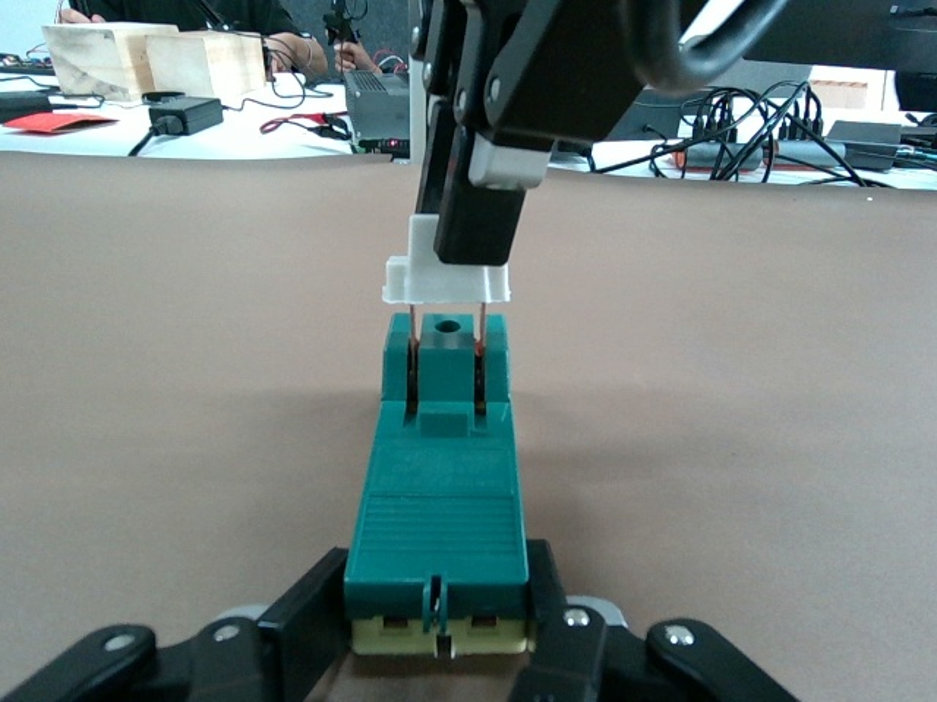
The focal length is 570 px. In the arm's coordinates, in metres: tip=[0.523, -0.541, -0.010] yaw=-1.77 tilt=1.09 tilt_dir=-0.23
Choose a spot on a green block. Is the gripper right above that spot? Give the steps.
Green block: at (441, 499)
Where the gripper would land: (437, 571)
Gap right in the image ≈ 0.002 m
Gap up in the image ≈ -0.003 m
Image right, in the arm's axes = (cos(yaw), sin(yaw)) = (cos(-1.77), sin(-1.77)) = (-0.198, -0.980)
Image up, in the arm's axes = (-sin(yaw), cos(yaw)) = (0.980, -0.198)
Move = gap right × image right + gap up × image up = 0.002 × (-0.198, -0.980) + (-0.003) × (0.980, -0.198) = (-0.003, -0.001) m
Target = tip + move = (0.523, -0.541) + (-0.003, -0.001) = (0.520, -0.542) m
Length of the move = √((-0.003)² + (-0.001)²) = 0.003 m
Lined up (within 0.02 m)? 0.003 < 0.02, so yes
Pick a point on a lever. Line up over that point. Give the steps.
Lever: at (447, 280)
Where the gripper would land: (437, 571)
Gap right in the image ≈ 0.001 m
Gap up in the image ≈ 0.048 m
Image right, in the arm's axes = (cos(yaw), sin(yaw)) = (cos(-1.77), sin(-1.77)) = (-0.198, -0.980)
Image up, in the arm's axes = (-sin(yaw), cos(yaw)) = (0.980, -0.198)
Move = gap right × image right + gap up × image up = 0.001 × (-0.198, -0.980) + 0.048 × (0.980, -0.198) = (0.047, -0.010) m
Target = tip + move = (0.523, -0.541) + (0.047, -0.010) = (0.570, -0.551) m
Length of the move = √(0.047² + (-0.010)²) = 0.048 m
Lined up already (within 0.02 m)? 0.048 ≥ 0.02, so no
